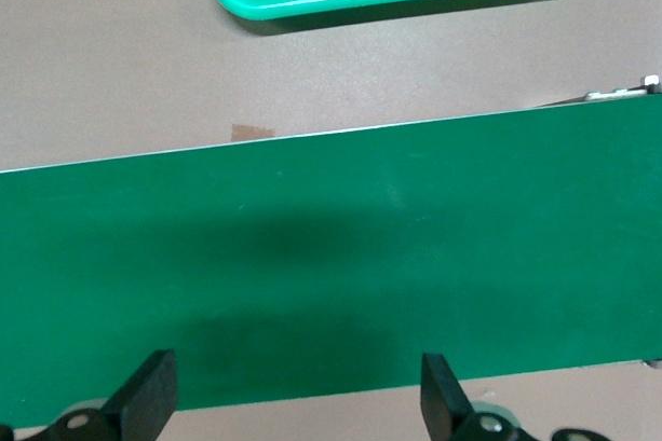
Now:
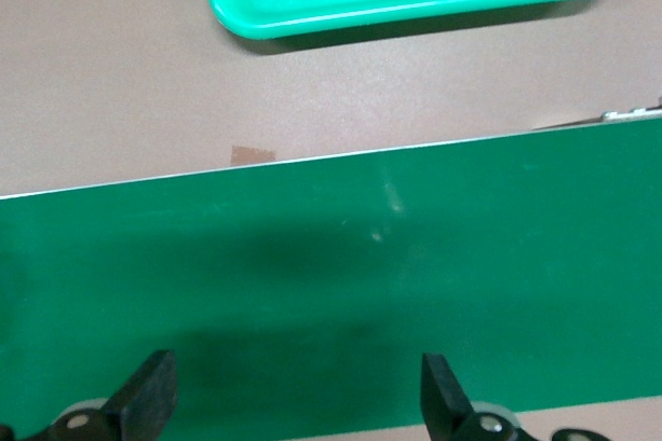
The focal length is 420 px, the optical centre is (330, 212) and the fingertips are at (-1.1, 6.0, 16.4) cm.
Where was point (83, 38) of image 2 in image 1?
[87, 18]
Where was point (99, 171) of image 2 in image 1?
[105, 148]
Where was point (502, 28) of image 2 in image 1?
[494, 10]
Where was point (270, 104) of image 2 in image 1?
[269, 83]
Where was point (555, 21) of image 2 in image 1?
[546, 3]
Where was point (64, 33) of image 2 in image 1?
[68, 13]
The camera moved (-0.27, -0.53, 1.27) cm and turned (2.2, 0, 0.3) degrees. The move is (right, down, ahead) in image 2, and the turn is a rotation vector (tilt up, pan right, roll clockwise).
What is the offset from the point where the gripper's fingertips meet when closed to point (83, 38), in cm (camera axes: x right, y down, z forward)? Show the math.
In image 1: (87, 18)
Lens distortion: small
With the camera's turn undone = (87, 18) rotated by (-2.2, 0, -0.3) degrees = (90, 38)
Disparity in x = 90 - 83 = 7 px, too small to triangulate
Depth ~ 26.8 cm
Right of the camera ~ -16.0 cm
Down from the camera ~ -11.3 cm
From the fingertips = (right, down, depth) - fingertips = (-16.0, -11.3, 26.8) - (-1.1, 6.0, 16.4) = (-14.9, -17.3, 10.4) cm
If I closed now, would that point be between the fingertips? no
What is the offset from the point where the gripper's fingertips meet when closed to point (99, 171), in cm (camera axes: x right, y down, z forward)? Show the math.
In image 1: (105, 148)
Lens distortion: small
With the camera's turn undone = (105, 148) rotated by (-2.2, 0, -0.3) degrees = (106, 166)
Disparity in x = 106 - 99 = 7 px, too small to triangulate
Depth ~ 27.9 cm
Right of the camera ~ -15.5 cm
Down from the camera ~ -2.7 cm
From the fingertips = (right, down, depth) - fingertips = (-15.5, -2.7, 27.9) - (-1.1, 6.0, 16.4) = (-14.4, -8.7, 11.5) cm
If I closed now, would that point be between the fingertips? no
